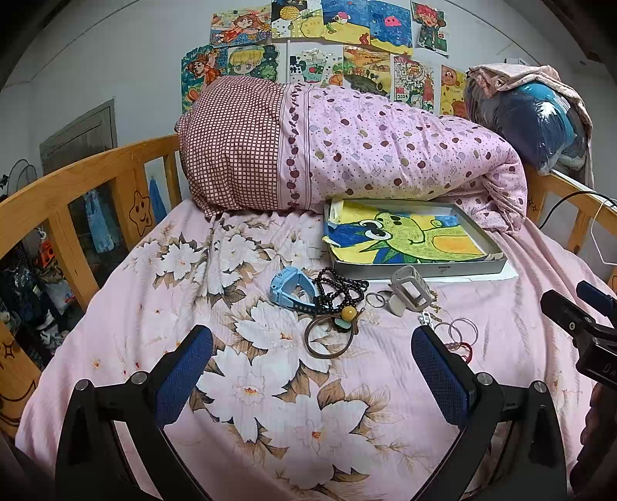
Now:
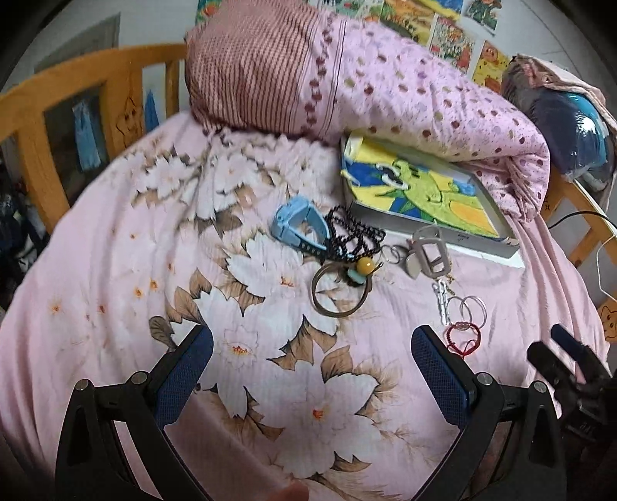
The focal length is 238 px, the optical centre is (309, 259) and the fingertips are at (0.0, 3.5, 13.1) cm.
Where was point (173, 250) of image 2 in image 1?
[192, 320]
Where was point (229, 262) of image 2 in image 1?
[237, 325]
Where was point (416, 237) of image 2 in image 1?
[394, 280]
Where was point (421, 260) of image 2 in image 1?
[402, 298]
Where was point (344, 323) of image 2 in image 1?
[335, 362]
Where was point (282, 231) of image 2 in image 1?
[278, 296]
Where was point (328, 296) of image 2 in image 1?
[321, 343]
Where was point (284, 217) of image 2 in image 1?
[277, 285]
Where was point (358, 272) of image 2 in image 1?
[343, 319]
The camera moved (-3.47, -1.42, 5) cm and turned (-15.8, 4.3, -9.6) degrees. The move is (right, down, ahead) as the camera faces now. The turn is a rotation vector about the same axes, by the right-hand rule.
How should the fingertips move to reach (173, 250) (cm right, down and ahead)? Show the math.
Same point in image 1: (192, 320)
Lens distortion: too large to triangulate
Estimated depth ≈ 20.8 cm
Right of the camera ≈ -13.6 cm
Down from the camera ≈ -0.9 cm
From the fingertips = (right, down, depth) − fingertips = (-13.6, -0.9, 20.8) − (0.0, 3.5, 13.1) = (-13.6, -4.4, 7.7) cm
Would closing now pinch that exact spot? no
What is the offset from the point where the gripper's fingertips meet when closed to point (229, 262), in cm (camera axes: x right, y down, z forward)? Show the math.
Same point in image 1: (237, 325)
Lens distortion: too large to triangulate
Estimated depth ≈ 21.2 cm
Right of the camera ≈ -7.5 cm
Down from the camera ≈ 0.2 cm
From the fingertips = (right, down, depth) − fingertips = (-7.5, 0.2, 21.2) − (0.0, 3.5, 13.1) = (-7.5, -3.3, 8.1) cm
Would closing now pinch that exact spot? no
